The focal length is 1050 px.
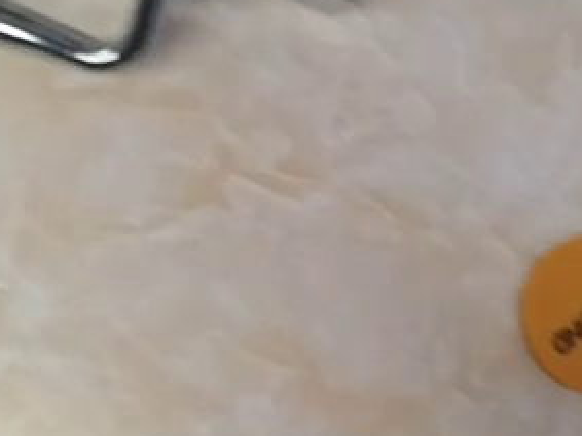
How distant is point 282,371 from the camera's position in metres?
0.294

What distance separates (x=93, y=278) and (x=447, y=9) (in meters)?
0.135

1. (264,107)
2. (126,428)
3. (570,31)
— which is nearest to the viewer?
(126,428)

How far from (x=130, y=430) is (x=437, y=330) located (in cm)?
9.2

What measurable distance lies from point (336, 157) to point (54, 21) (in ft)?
0.297

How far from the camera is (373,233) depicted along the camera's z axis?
305 millimetres

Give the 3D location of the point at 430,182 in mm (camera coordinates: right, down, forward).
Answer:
(42, -11, 311)

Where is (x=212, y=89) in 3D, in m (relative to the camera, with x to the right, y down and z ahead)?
(-0.023, -0.037, 0.301)

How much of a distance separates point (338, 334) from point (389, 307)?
1.7cm

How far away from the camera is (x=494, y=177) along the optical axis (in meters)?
0.315

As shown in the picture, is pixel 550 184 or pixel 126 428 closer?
pixel 126 428

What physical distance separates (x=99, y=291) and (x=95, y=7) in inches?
3.20

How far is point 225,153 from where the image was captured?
0.299 meters

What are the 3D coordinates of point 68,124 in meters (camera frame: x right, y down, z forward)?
(-0.063, -0.026, 0.292)

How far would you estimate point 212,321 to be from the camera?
0.292 metres

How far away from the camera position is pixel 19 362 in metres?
0.280

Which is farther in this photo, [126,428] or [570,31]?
[570,31]

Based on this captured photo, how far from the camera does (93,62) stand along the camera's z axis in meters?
0.286

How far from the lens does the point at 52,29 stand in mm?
286

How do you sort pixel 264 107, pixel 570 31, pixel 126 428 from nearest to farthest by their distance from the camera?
pixel 126 428
pixel 264 107
pixel 570 31

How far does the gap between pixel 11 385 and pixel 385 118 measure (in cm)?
13.2

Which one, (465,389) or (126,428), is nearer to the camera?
(126,428)

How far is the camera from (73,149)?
29.1 centimetres
